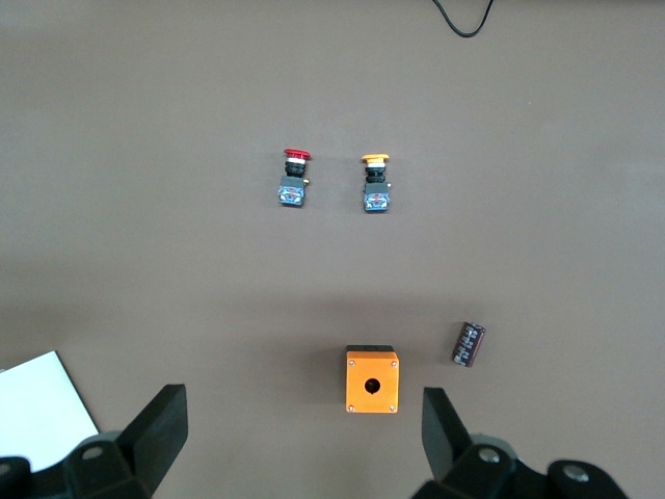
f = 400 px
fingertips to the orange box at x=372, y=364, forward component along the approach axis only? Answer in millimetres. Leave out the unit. 383
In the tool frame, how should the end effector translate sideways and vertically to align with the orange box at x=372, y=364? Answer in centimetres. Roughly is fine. right 7, down 14
